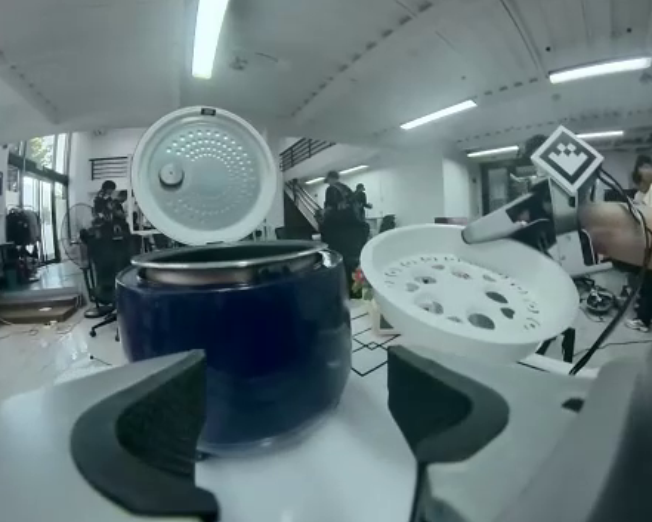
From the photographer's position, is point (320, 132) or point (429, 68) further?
point (320, 132)

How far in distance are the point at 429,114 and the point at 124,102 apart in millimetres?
4235

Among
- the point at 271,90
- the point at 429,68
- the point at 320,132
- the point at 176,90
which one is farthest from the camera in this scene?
the point at 320,132

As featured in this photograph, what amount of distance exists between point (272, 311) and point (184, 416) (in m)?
0.12

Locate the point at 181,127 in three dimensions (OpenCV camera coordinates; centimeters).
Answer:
(-25.7, -24.0, 31.0)

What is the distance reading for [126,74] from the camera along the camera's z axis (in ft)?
4.40

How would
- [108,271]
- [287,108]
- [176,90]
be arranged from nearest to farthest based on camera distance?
[108,271] → [176,90] → [287,108]

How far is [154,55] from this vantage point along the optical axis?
125.3 cm

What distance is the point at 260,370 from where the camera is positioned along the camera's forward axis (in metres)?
0.18

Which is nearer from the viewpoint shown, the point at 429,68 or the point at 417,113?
the point at 429,68

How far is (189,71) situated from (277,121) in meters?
1.82

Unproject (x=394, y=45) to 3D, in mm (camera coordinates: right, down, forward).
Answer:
(793, -2248, 1730)

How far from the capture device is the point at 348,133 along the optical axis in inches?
163.73

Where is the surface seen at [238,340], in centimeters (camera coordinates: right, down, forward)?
(-6.8, 6.5, 16.6)

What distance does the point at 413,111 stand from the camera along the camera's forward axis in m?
3.33

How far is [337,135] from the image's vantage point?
4069 mm

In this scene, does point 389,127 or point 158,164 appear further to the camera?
point 389,127

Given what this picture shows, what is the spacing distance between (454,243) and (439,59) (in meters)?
3.08

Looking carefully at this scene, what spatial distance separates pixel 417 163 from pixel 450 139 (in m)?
1.06

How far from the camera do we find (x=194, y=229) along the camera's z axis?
351 millimetres

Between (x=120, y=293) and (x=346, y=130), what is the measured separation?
15.673 feet

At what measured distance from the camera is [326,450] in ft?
0.76

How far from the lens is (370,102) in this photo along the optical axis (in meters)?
3.04
